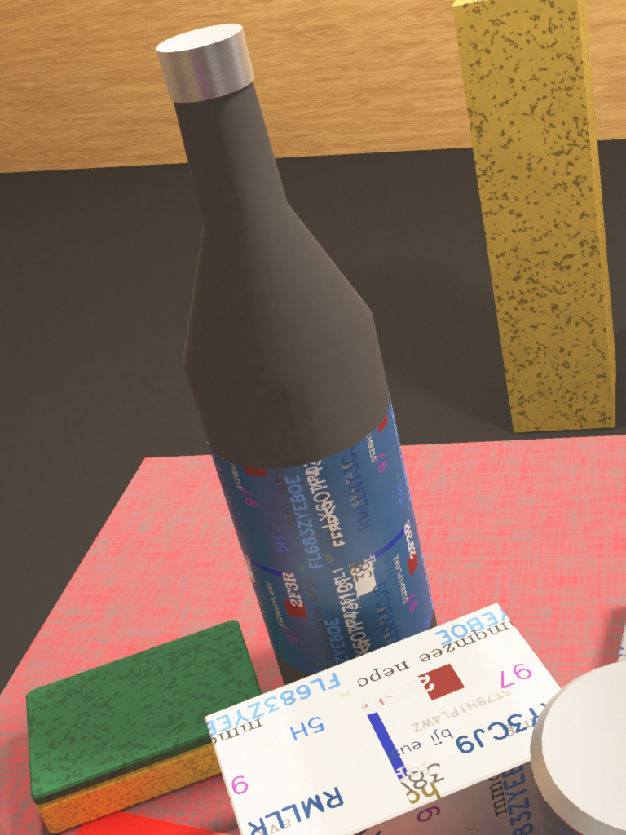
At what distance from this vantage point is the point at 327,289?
0.40 meters

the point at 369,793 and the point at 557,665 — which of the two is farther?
the point at 557,665

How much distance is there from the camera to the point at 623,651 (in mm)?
463

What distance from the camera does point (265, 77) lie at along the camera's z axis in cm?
381.6

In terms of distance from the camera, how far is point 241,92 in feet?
1.22

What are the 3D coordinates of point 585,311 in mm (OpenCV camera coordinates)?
(490, -190, 1981)

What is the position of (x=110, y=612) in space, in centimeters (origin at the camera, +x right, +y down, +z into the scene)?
(-11.2, 10.8, 60.7)

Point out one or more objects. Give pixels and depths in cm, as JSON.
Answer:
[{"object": "bottle", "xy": [289, 387], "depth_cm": 39.7}]

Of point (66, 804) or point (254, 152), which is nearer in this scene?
point (254, 152)

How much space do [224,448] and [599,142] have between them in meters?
3.24

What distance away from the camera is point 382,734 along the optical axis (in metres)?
0.41

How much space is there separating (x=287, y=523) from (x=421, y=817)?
0.389ft

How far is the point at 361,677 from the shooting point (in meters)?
0.43

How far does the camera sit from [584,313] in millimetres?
1983

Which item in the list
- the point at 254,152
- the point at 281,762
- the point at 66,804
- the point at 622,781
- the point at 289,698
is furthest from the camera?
the point at 66,804

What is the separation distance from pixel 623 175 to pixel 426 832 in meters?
3.01

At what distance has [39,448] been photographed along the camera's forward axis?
252.1 centimetres

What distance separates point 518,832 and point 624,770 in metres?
0.10
